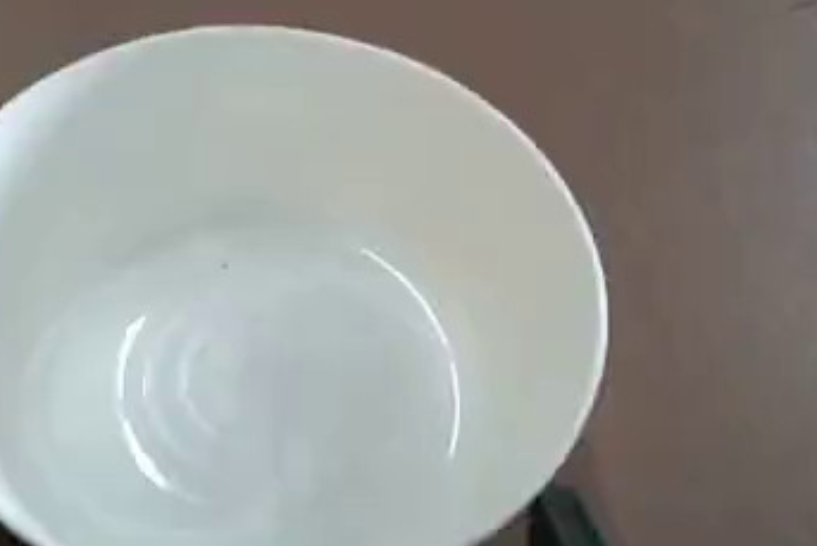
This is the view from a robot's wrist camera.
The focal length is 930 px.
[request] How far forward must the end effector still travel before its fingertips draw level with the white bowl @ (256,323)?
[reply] 41 mm ahead.
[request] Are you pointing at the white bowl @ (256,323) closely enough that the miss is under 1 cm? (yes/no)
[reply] No
